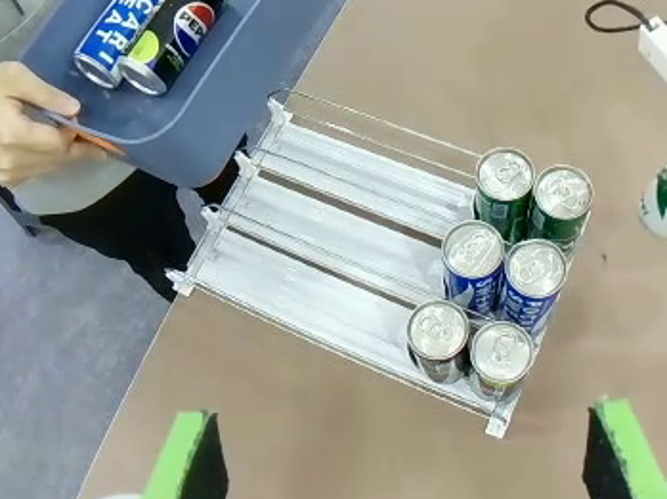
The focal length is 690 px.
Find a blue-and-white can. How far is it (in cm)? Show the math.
Pixel: (537, 266)
Edge pixels: (506, 273), (556, 295)
Span in pixels = sqrt((556 - 506)**2 + (295 - 273)**2) = 55 px
Real span ~ 4.5 cm
Distance from the camera = focal length * real span / span in pixels = 690 * 4.5 / 55 = 56.5 cm
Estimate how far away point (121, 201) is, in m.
0.846
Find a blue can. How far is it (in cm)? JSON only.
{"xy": [129, 12], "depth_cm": 55.4}
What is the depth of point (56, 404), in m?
1.561
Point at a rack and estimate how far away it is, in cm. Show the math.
Pixel: (323, 238)
Edge pixels: (337, 352), (434, 140)
Span in pixels = sqrt((434 - 337)**2 + (352 - 140)**2) = 233 px
Real span ~ 26.0 cm
Distance from the camera = focal length * real span / span in pixels = 690 * 26.0 / 233 = 77.0 cm
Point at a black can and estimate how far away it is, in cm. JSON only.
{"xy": [188, 12], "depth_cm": 55.7}
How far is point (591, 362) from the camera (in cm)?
66.0
